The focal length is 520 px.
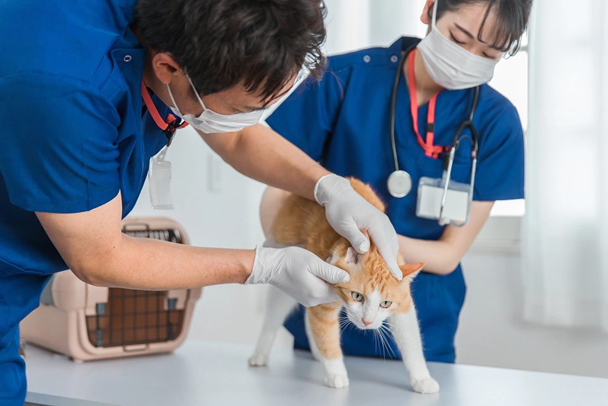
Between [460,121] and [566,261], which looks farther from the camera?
[566,261]

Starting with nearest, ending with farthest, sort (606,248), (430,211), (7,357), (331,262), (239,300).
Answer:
(7,357) < (331,262) < (430,211) < (606,248) < (239,300)

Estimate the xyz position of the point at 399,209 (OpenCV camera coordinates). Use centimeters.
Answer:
(26, 2, 139)

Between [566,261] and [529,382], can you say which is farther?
[566,261]

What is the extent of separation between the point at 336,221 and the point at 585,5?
1.41 meters

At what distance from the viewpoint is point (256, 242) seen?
2613 millimetres

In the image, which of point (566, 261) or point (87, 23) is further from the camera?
point (566, 261)

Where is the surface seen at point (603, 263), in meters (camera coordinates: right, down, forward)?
(1.10, 0.22, 1.92)

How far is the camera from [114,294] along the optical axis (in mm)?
1455

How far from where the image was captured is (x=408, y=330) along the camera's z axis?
1133 mm

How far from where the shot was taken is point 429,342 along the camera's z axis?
4.59 feet

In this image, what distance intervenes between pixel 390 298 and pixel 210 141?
521 mm

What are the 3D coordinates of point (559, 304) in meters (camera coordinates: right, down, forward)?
(0.96, 0.38, 1.98)

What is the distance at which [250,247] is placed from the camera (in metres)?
2.56

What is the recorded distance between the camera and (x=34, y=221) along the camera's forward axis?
0.80 metres

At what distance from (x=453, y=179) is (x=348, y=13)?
1.06 metres

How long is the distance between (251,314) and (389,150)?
157 centimetres

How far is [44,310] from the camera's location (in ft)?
4.82

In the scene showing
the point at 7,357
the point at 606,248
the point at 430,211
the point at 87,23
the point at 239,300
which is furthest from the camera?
the point at 239,300

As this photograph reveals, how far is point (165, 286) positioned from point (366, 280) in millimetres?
412

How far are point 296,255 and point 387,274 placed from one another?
0.19 meters

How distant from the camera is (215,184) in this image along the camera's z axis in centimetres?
266

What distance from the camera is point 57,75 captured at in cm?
64
